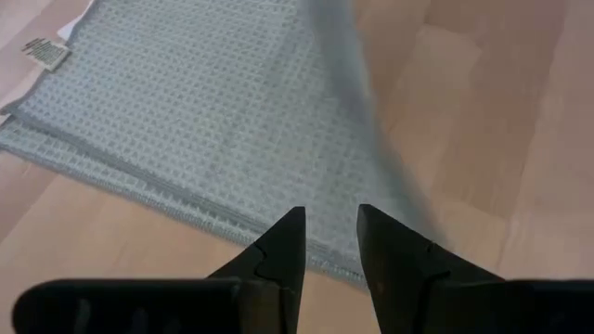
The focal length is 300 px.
[request] What forward distance along the gripper's pointing direction separates the fingertips from the small white care tag? Reply in plain English.
[reply] 18.5 centimetres along the approach axis.
[request] by how far is the small white care tag above or below the gripper axis in the wrist cam image
Reply in plain English.
[reply] 6.2 centimetres up.
[request] I need to center on the small white care tag. Shift left or right? Reply in plain English.
[reply] Hmm, left.
